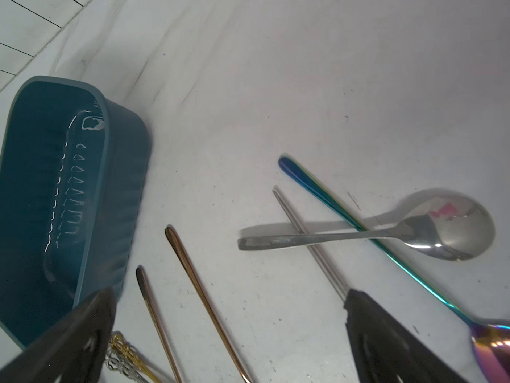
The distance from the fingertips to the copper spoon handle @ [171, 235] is 15.8 cm.
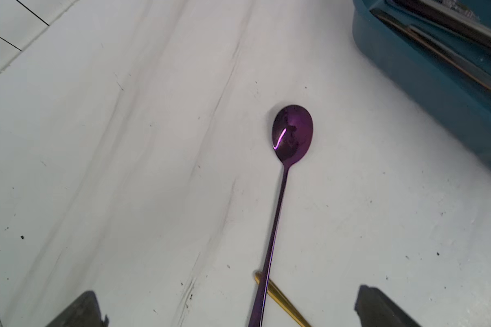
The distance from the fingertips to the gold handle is 17.7 cm.
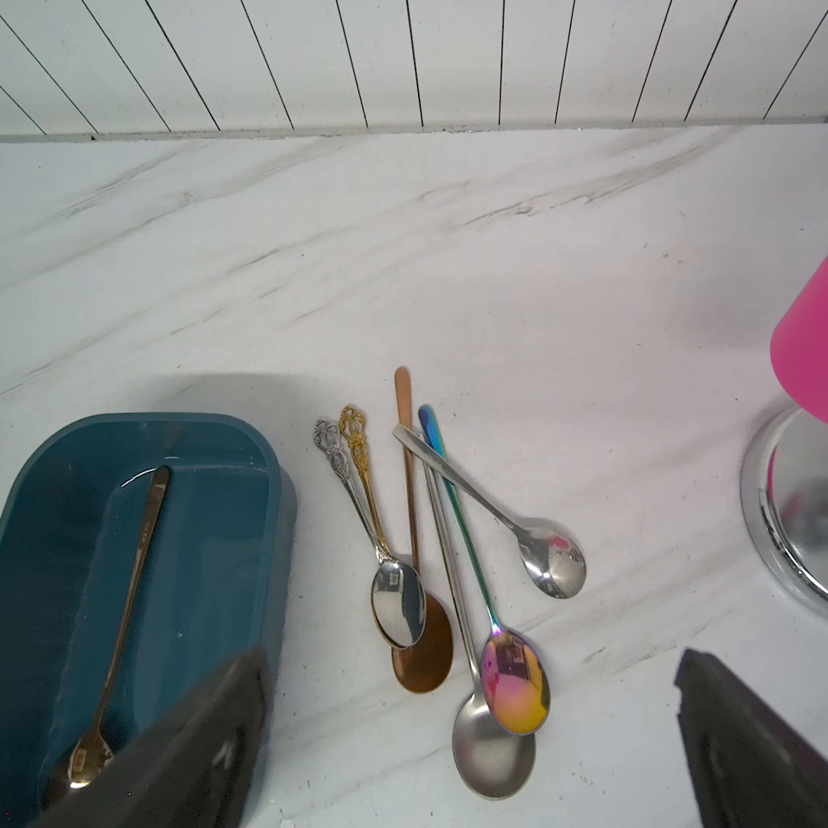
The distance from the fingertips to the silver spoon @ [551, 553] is 23.4 cm.
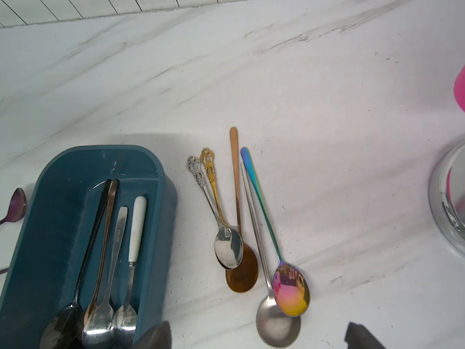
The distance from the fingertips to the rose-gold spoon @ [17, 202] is 44.6 cm.
